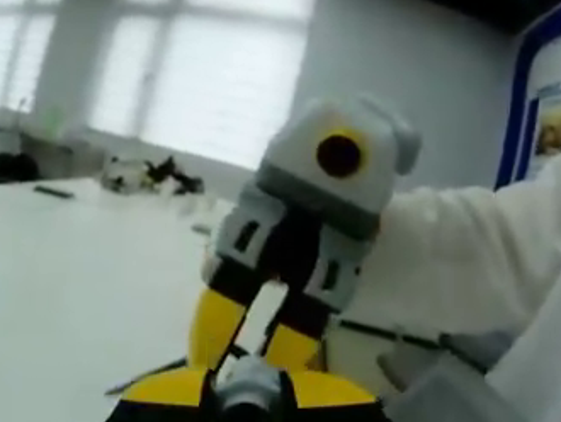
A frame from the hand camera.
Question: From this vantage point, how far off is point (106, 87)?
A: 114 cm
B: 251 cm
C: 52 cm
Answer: B

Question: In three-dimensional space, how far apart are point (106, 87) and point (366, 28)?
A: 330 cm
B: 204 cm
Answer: B

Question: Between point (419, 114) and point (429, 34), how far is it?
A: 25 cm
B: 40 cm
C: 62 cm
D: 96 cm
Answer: C

